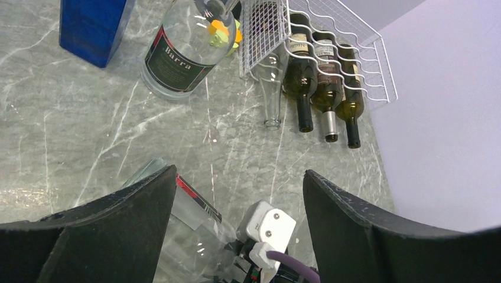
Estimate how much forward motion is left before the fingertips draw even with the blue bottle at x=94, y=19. approx. 0.21 m
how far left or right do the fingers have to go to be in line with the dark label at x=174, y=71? left: 0.10 m
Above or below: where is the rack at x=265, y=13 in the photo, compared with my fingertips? above
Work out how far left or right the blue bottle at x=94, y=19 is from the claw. left: 0.18 m
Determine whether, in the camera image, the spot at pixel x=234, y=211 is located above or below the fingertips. below
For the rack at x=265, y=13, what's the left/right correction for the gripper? right: 0.03 m
